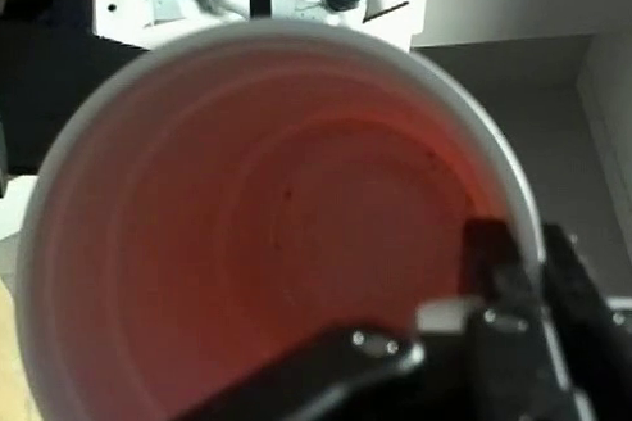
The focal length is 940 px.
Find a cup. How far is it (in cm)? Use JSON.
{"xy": [278, 163], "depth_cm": 21.8}
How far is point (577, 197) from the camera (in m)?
5.372
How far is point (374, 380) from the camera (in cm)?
11.3
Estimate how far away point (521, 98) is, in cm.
561.6
